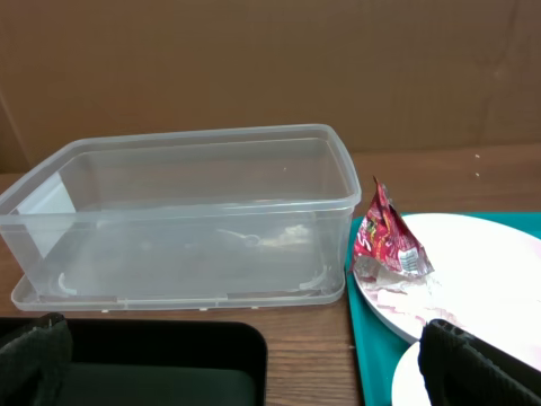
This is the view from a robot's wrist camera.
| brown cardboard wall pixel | (222, 56) |
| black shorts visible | no |
